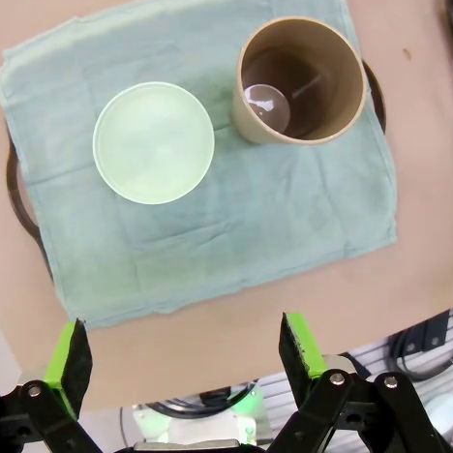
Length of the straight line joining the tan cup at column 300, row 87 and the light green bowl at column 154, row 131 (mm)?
approximately 153 millimetres
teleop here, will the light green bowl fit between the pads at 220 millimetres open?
yes
